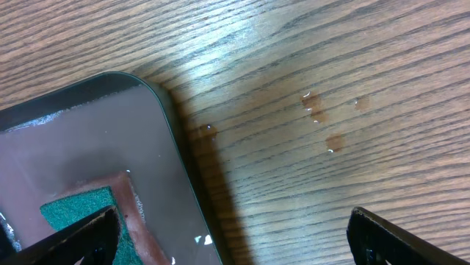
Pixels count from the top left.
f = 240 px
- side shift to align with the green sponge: 12.2 centimeters left
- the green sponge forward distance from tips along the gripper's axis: 5.7 centimeters
